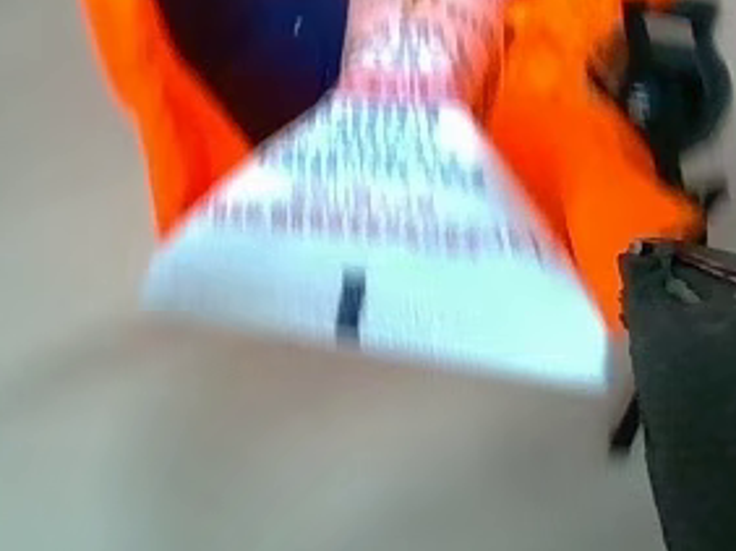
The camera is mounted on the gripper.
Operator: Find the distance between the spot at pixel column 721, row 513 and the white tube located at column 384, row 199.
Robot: I'd say 0.063 meters.
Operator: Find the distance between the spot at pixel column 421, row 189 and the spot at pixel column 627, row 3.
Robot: I'd say 0.048 meters.
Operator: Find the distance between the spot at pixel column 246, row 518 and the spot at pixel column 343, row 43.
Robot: I'd say 0.076 meters.
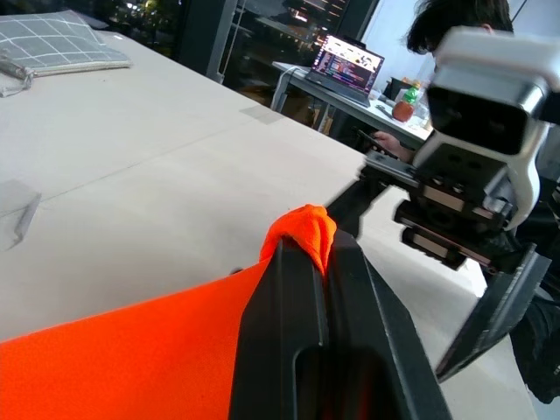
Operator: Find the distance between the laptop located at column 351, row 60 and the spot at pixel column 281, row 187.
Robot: I'd say 1.388 meters.
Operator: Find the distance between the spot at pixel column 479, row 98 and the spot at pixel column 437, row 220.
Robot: I'd say 0.066 meters.
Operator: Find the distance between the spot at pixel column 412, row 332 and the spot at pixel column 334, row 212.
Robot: I'd say 0.117 meters.
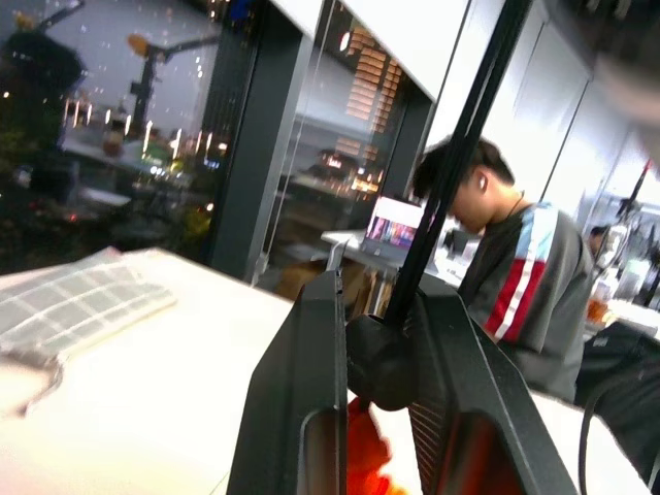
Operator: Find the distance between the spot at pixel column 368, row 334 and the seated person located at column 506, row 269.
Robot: I'd say 0.939 meters.
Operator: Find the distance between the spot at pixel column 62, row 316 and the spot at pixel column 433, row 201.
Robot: I'd say 0.479 meters.
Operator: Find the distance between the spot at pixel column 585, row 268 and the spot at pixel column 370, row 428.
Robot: I'd say 1.005 meters.
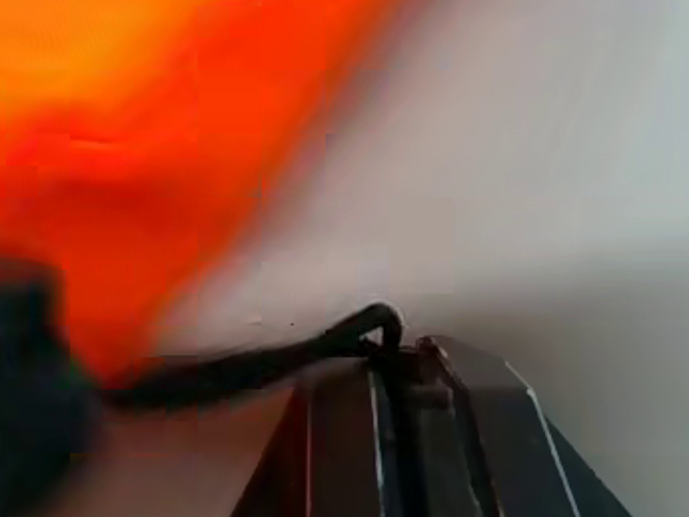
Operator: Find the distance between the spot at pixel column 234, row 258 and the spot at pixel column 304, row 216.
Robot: I'd say 0.014 meters.
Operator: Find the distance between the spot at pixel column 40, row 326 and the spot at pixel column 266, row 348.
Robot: I'd say 0.028 meters.
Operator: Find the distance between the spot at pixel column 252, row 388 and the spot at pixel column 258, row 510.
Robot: I'd say 0.028 meters.
